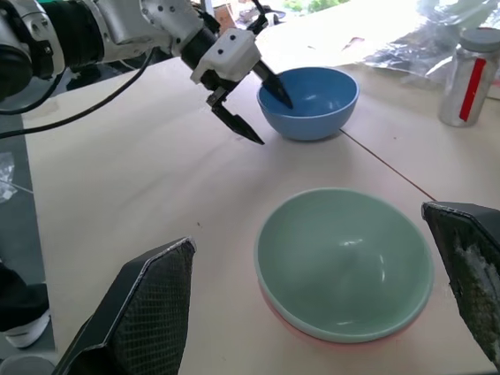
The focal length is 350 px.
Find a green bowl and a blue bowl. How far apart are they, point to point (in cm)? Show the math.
Green bowl: at (344, 265), depth: about 29.4 cm
Blue bowl: at (324, 93), depth: about 50.4 cm
Difference in the image plane: about 21.8 cm
Depth difference = 50.4 - 29.4 = 21.0 cm
Straight-line distance = sqrt(difference in the image plane^2 + depth difference^2) = sqrt(21.8^2 + 21.0^2) = 30.3 cm
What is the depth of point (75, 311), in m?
0.32
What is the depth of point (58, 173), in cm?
45.7
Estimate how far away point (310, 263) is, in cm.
29.7
